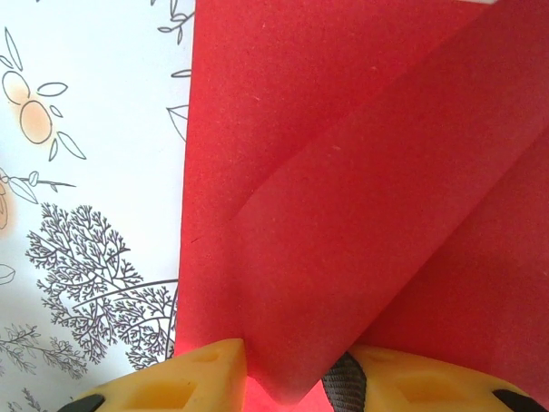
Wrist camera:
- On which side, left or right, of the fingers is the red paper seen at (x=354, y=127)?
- right
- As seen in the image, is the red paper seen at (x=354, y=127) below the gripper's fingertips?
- no
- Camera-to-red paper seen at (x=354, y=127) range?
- 6.6 centimetres
